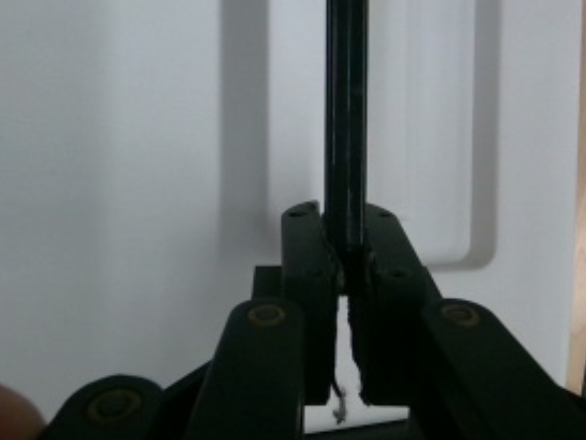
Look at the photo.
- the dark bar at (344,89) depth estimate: 95 millimeters.
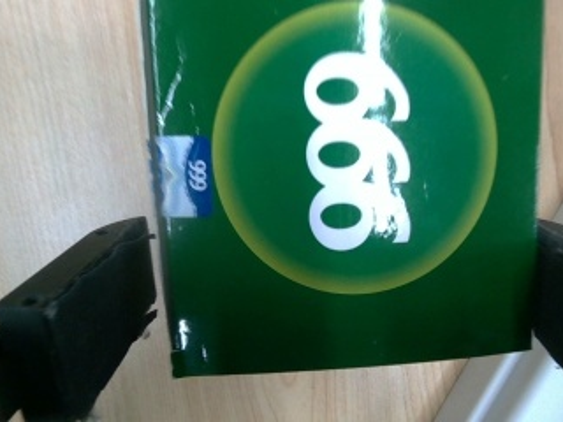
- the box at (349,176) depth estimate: 71 millimeters.
